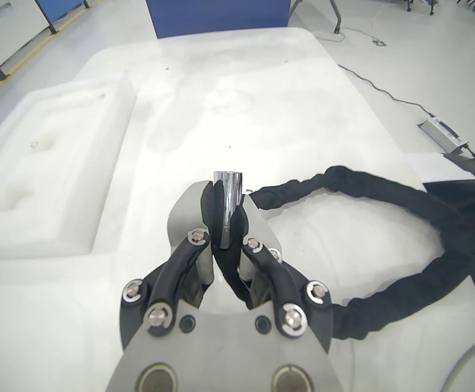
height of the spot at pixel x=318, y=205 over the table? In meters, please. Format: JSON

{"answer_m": 0.000}

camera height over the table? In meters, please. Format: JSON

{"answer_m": 0.179}

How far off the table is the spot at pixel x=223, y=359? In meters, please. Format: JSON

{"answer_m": 0.112}

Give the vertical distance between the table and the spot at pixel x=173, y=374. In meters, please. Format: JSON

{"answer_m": 0.114}

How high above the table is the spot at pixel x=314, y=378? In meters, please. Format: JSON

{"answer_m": 0.112}

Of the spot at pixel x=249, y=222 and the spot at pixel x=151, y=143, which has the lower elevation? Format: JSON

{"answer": "spot at pixel x=151, y=143"}

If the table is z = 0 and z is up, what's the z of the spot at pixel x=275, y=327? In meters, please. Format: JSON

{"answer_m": 0.106}

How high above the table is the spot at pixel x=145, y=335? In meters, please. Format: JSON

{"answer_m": 0.110}

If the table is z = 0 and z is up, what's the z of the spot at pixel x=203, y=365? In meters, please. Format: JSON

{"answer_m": 0.113}

